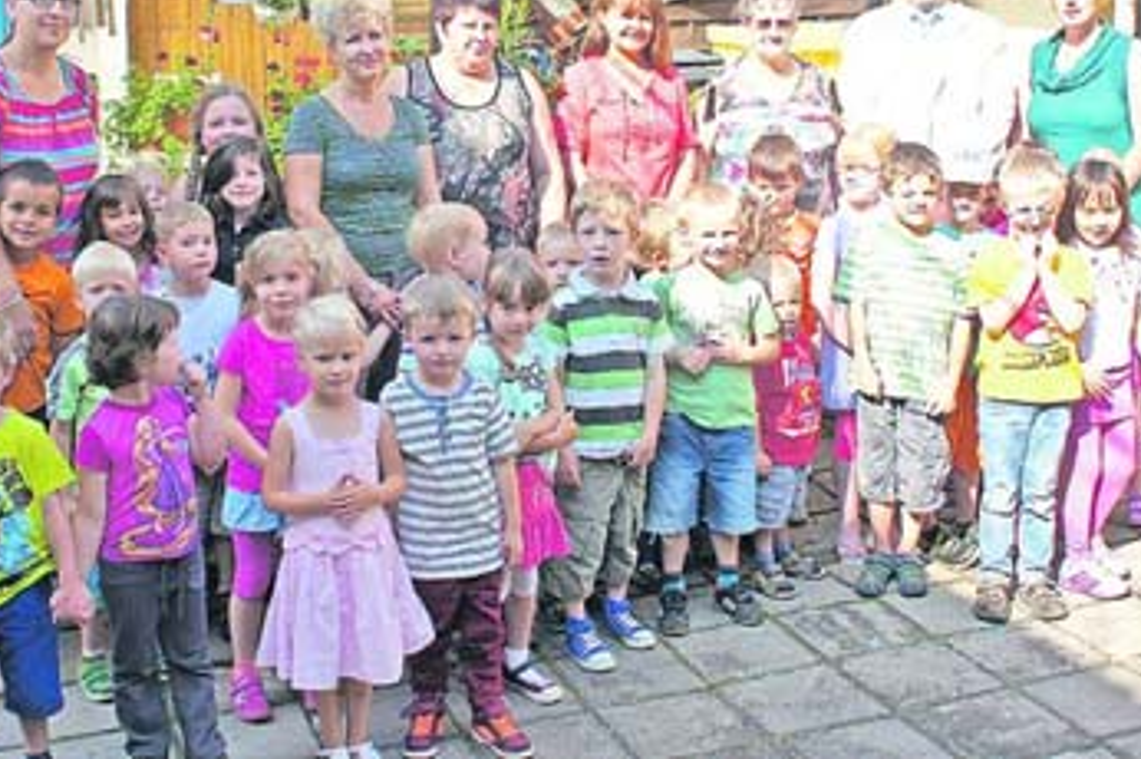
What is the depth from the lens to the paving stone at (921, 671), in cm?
379.5
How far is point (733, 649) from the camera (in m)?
3.959
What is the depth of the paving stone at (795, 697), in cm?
367.6
